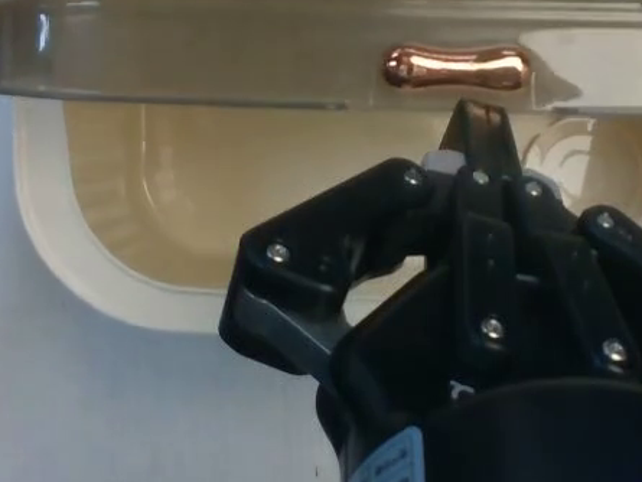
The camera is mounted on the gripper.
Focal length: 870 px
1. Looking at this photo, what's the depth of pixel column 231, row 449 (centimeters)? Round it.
54 cm.
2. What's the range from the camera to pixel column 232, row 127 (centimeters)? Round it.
52 cm.
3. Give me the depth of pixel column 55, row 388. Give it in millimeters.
544 mm.
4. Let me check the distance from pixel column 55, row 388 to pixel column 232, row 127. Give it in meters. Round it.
0.19 m.
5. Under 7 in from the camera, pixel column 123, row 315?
No.
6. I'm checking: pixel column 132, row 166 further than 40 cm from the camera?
Yes.
